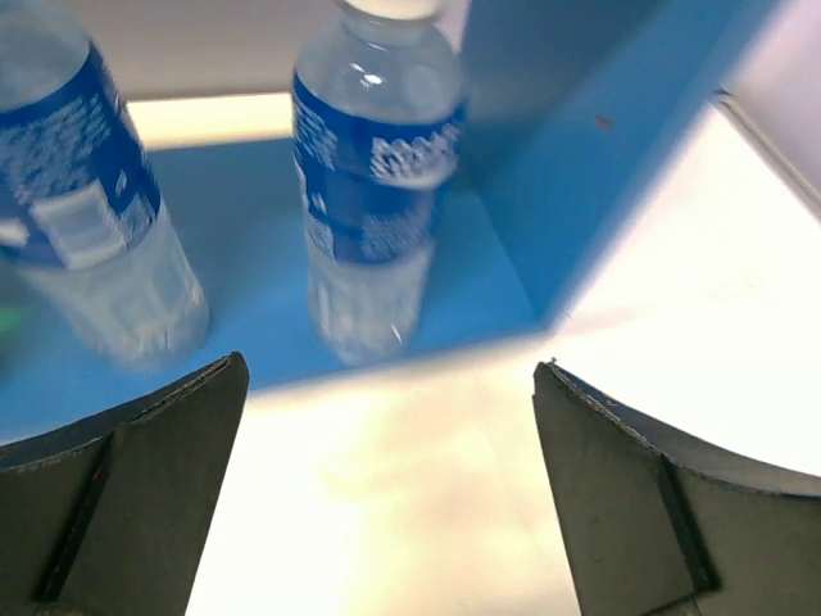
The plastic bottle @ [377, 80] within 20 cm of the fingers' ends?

Yes.

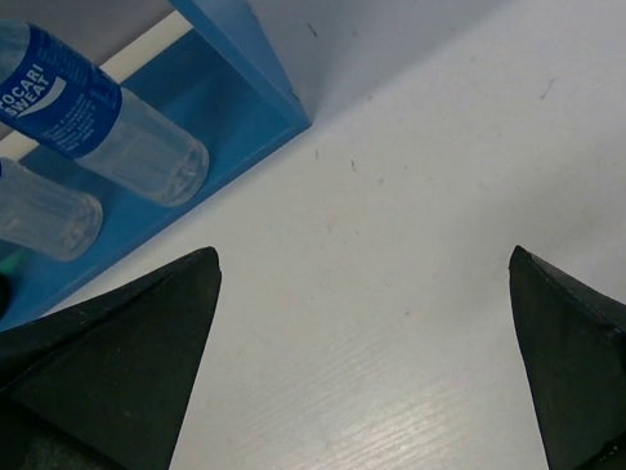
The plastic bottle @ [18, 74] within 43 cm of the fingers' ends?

Yes.

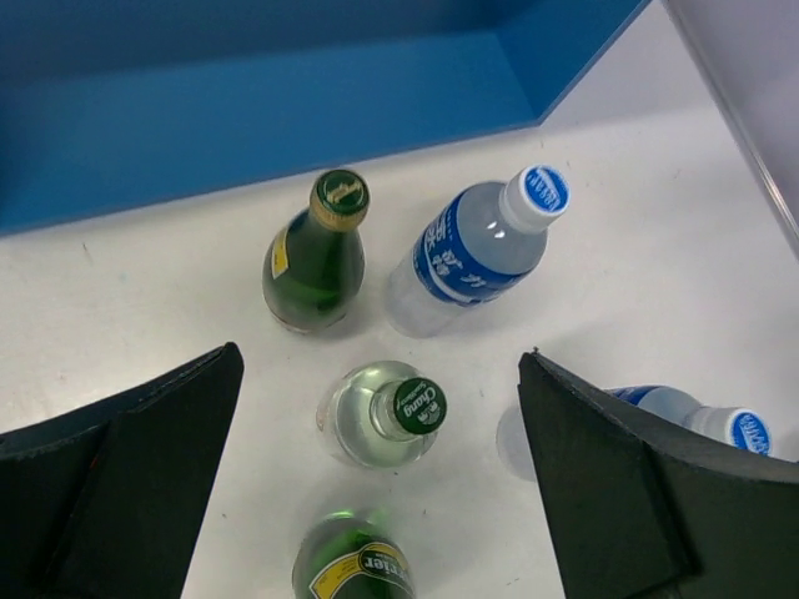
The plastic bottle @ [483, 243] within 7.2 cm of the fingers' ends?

No.

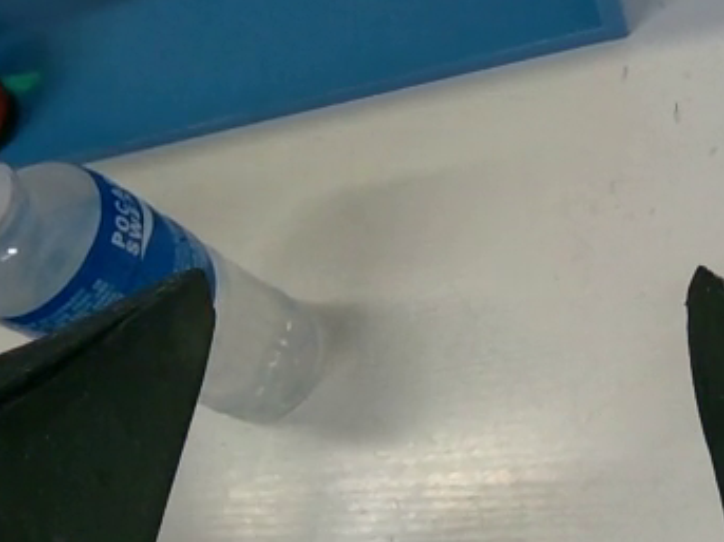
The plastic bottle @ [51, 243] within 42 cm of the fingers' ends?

Yes.

